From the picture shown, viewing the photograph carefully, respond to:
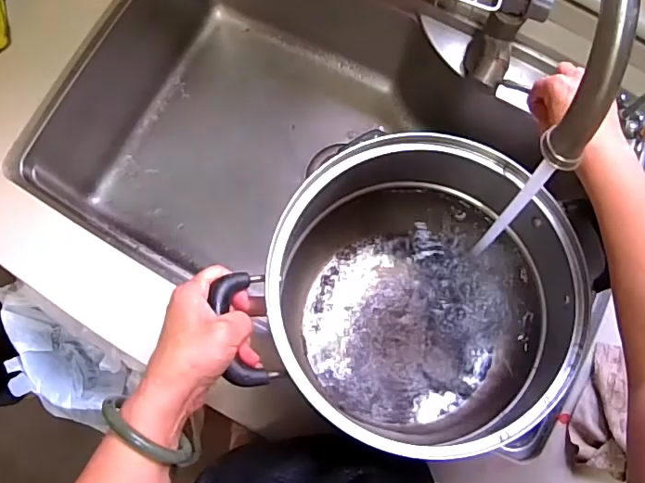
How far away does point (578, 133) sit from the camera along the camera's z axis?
33.3 centimetres

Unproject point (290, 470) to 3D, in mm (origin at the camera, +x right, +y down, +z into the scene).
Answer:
(-22, 184, 432)

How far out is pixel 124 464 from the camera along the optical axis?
34.8 cm

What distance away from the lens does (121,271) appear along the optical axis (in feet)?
1.925

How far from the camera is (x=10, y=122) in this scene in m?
0.601

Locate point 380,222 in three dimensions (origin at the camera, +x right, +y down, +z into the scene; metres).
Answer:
(0.060, -0.019, 0.589)

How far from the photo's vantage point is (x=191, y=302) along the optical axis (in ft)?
1.342

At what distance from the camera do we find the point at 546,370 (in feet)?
1.551

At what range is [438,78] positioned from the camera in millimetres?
702

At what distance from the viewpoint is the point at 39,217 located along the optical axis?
1.928 ft

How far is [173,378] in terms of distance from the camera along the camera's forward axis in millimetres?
377
